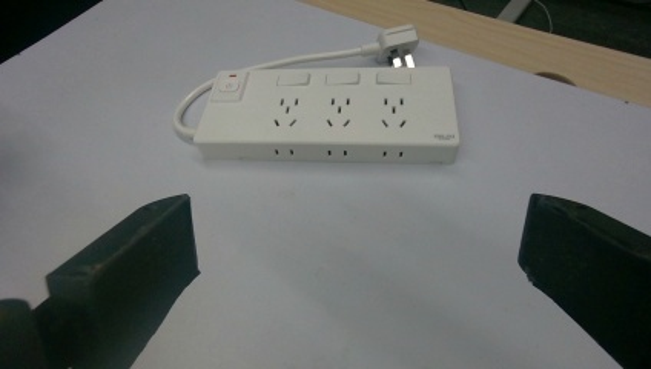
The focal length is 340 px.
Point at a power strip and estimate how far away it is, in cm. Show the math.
Location: (343, 114)
Edges: (203, 115), (455, 115)
Size in the image = 455 - 203 = 252 px
Actual size ≈ 21.0 cm
Depth = focal length * actual size / size in the image = 340 * 21.0 / 252 = 28.3 cm
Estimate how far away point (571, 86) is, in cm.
29.1
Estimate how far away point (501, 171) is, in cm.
25.7
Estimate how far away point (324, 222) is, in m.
0.253
